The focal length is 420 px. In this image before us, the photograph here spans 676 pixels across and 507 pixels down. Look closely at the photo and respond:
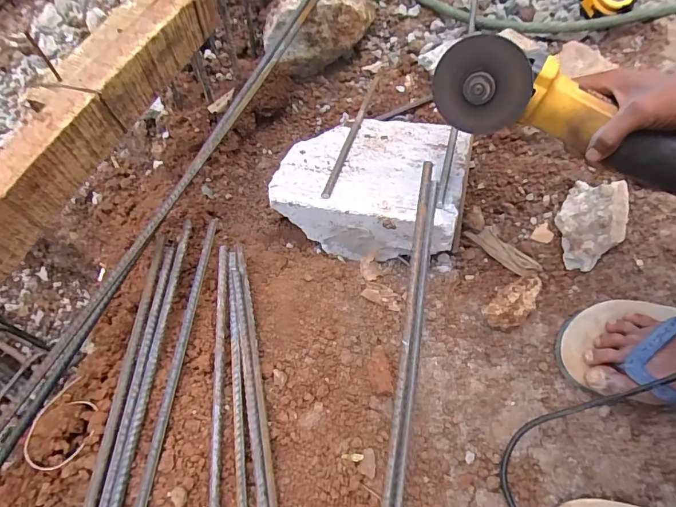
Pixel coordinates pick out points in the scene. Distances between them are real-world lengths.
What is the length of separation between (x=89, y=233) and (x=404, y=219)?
710mm

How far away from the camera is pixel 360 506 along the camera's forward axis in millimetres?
415

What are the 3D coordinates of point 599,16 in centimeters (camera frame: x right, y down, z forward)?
(46.7, -42.3, 75.5)

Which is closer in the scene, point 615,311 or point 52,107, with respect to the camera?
point 52,107

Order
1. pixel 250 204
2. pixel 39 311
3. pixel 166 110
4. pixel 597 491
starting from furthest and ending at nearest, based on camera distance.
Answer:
pixel 39 311 → pixel 166 110 → pixel 250 204 → pixel 597 491

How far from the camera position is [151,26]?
1.565 ft

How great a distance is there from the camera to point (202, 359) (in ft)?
1.528

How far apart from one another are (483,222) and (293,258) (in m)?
0.275

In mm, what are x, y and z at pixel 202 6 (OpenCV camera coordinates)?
(-169, -310, 530)

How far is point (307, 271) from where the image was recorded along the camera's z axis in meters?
0.549

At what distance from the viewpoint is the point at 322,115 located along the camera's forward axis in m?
0.744

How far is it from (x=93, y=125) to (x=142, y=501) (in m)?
0.367

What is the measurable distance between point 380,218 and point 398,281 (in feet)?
0.325

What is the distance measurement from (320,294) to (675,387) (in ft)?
1.260

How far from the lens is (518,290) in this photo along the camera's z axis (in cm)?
52.1

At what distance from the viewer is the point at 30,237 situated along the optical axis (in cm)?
40.8

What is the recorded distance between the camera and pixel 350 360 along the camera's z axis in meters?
0.489

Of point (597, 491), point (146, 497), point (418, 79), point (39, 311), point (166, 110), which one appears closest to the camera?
point (146, 497)

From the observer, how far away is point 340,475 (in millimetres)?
427

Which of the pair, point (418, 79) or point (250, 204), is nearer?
point (250, 204)

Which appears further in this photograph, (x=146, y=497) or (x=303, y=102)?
(x=303, y=102)

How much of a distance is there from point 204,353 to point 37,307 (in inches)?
35.47

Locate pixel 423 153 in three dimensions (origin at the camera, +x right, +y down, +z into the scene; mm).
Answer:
(116, -135, 571)
